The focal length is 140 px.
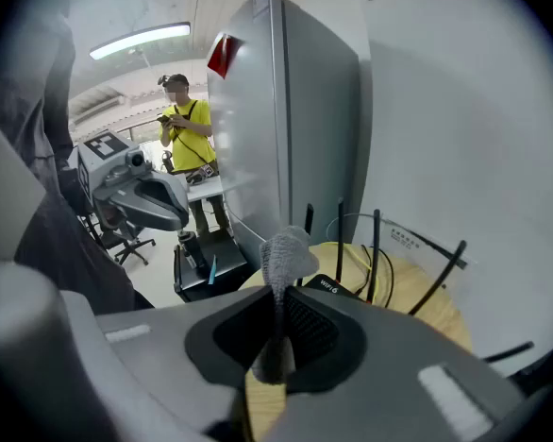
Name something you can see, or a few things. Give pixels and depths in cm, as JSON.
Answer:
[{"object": "router", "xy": [326, 287], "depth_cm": 27.8}, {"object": "cloth", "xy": [286, 253], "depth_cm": 11.6}]

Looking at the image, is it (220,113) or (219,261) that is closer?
(220,113)

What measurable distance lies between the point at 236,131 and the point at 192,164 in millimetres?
963

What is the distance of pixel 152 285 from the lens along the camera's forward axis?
1.115 metres

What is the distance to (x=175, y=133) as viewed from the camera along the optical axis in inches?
40.29

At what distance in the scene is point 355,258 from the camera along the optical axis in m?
0.395

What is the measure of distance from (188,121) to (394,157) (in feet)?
4.628

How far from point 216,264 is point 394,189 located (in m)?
0.841

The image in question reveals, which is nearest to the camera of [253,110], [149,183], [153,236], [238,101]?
[149,183]

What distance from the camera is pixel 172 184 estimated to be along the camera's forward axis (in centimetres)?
17.8

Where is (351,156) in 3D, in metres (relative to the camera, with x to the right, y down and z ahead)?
(0.356, -0.306, 0.595)

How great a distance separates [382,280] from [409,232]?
180 mm

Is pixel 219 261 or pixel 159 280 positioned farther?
pixel 159 280

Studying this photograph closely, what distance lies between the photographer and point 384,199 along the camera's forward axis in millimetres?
409

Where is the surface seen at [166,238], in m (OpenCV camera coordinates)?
(-1.605, 0.263, 1.782)

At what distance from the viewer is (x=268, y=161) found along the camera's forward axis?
0.370 metres

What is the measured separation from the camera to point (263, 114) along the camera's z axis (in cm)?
31.4

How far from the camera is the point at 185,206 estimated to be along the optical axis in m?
0.164
